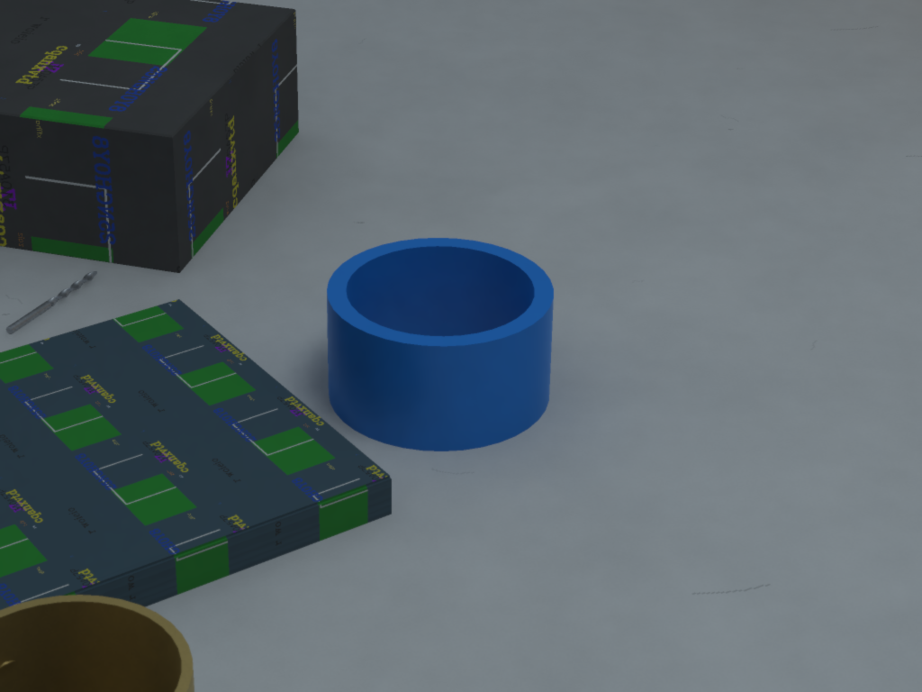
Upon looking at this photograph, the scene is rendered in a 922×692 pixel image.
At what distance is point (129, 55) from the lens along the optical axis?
101.5 centimetres

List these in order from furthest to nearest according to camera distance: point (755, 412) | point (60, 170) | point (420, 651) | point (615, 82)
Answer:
point (615, 82) > point (60, 170) > point (755, 412) > point (420, 651)

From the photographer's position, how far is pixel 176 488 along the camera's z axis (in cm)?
79.0

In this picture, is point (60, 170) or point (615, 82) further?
point (615, 82)

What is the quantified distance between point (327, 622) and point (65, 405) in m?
0.159

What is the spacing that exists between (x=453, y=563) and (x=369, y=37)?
51.3 centimetres

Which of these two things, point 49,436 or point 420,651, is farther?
point 49,436

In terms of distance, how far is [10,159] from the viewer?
38.02 inches

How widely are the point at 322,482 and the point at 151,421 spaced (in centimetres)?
8.0

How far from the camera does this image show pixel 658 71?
3.889ft

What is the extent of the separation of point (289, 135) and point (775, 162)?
0.813 ft

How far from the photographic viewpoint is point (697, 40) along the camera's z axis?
1227mm

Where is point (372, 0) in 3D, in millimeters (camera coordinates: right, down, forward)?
(-53, -206, 1273)

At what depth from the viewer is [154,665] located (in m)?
0.592

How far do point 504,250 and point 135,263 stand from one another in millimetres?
186

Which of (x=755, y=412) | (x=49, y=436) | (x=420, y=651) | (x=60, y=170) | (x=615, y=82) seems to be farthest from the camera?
(x=615, y=82)

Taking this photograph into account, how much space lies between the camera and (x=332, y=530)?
793 mm

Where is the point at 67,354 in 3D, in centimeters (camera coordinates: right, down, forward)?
(-16.1, 0.3, 87.3)

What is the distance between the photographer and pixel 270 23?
1.053 m

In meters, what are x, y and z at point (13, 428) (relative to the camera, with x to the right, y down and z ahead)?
(-0.172, 0.032, 0.824)

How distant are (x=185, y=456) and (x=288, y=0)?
1.719ft

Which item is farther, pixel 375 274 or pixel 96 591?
pixel 375 274

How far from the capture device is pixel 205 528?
0.768 m
